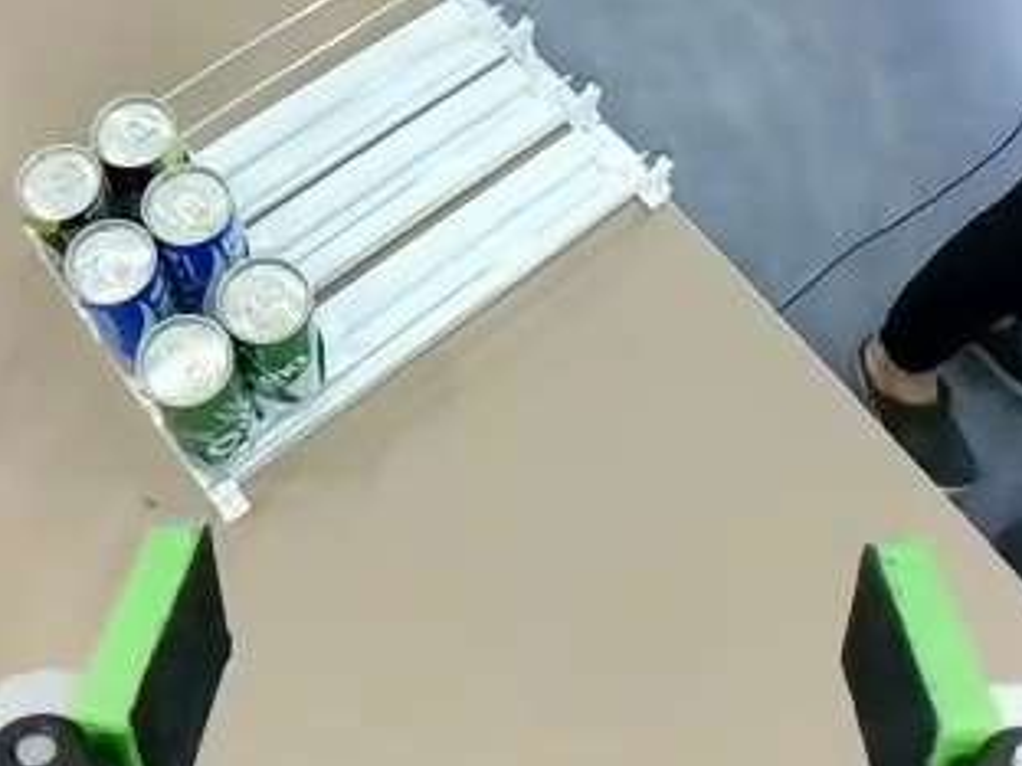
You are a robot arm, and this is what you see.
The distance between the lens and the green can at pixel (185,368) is 23.8 in.
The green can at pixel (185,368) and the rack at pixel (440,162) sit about 11.1 in from each other.
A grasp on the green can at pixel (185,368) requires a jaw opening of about 1.8 in.
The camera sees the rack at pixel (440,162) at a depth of 32.6 in.
